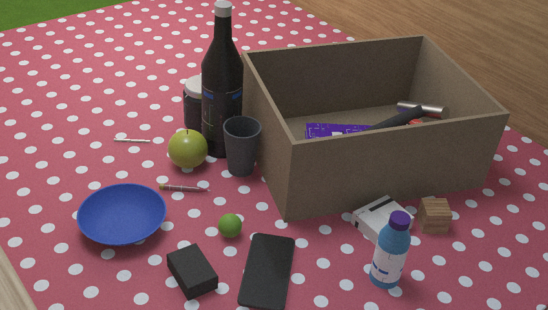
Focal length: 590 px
Which is nearest the camera out of the bowl at (121, 214) and the spot at pixel (72, 61)? The bowl at (121, 214)
Is the bottle at (220, 81) nearer the camera than the spot at pixel (277, 42), or is it the reverse? The bottle at (220, 81)
Tell me if the cup at (241, 146) is nearer to the camera than 70 centimetres. True or false? False
Which one is closer to the lens, the spot at pixel (451, 84) or the spot at pixel (309, 155), in this image? The spot at pixel (309, 155)
How far does the spot at pixel (338, 189) lie from the point of view of this shot, in centimeters? No need to be exact. ~100 centimetres
